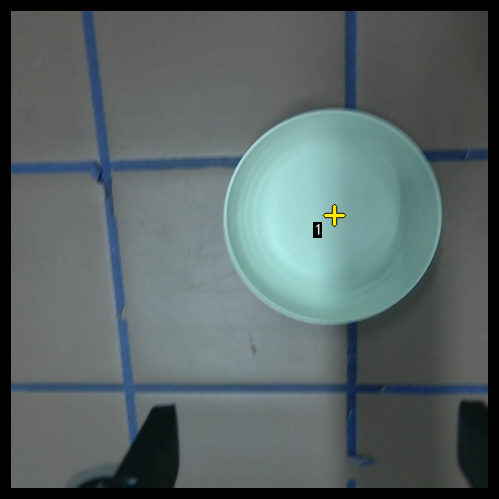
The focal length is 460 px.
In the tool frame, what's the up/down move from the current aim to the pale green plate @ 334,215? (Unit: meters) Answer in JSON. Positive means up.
{"up_m": 0.060}
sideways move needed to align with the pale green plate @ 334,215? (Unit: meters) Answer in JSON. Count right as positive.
{"right_m": 0.039}
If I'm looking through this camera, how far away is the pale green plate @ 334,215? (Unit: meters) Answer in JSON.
{"value_m": 0.447}
